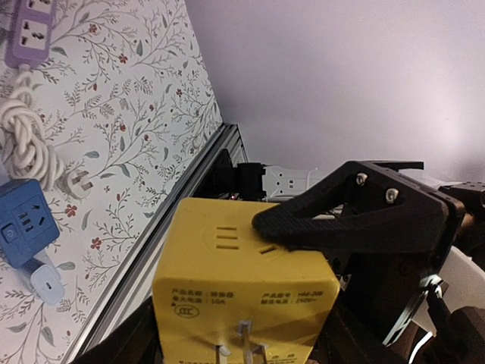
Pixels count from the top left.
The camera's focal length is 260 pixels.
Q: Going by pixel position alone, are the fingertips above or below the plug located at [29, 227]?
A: Below.
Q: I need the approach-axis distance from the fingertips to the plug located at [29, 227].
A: About 0.069 m.
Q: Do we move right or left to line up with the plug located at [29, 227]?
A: Left.
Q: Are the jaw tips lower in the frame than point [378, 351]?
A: No.
